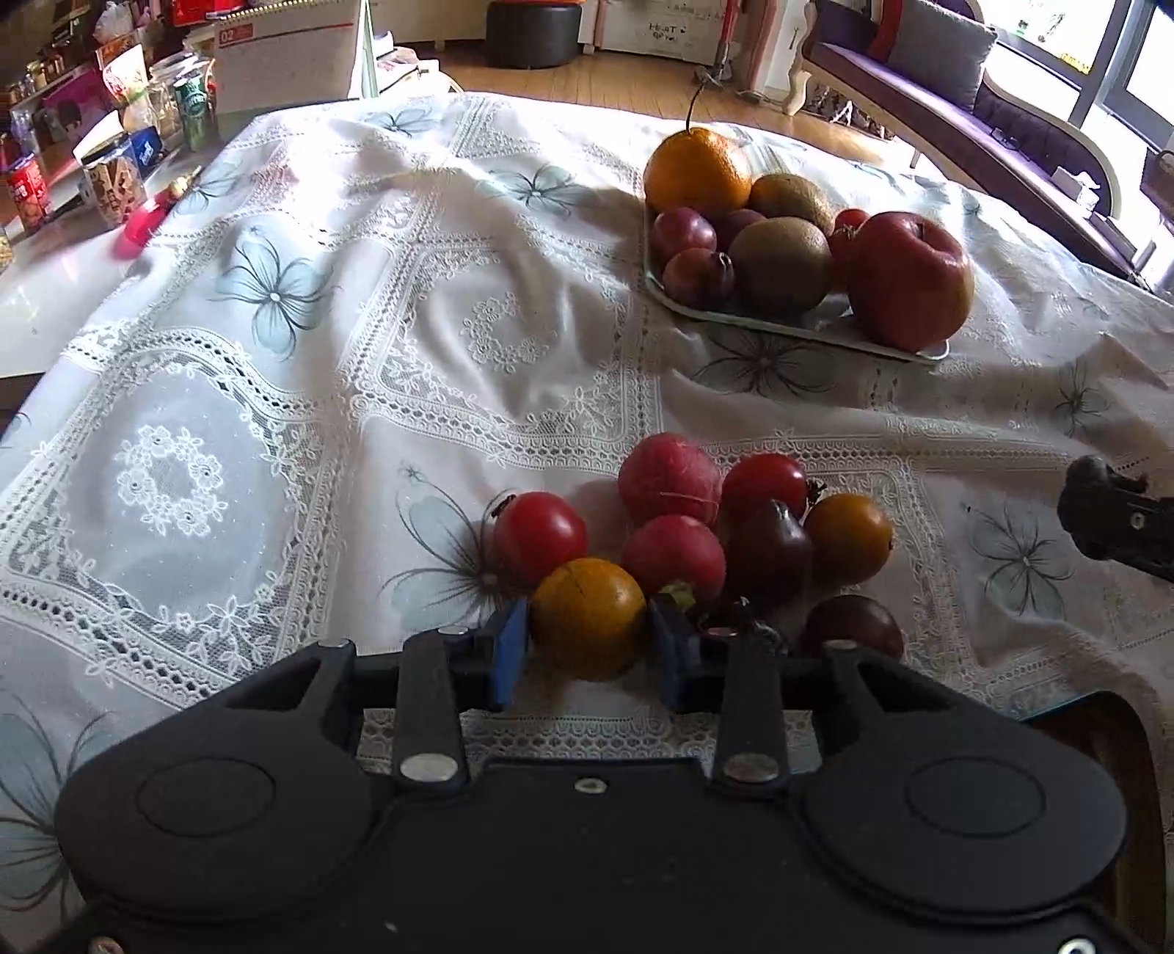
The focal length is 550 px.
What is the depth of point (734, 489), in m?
0.219
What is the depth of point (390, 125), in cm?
37.9
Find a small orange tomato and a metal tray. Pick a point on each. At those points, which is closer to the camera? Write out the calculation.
Small orange tomato: at (588, 615), depth ≈ 14.6 cm
Metal tray: at (764, 318), depth ≈ 27.6 cm
Comparison: 14.6 < 27.6
Closer to the camera: small orange tomato
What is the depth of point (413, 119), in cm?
38.4
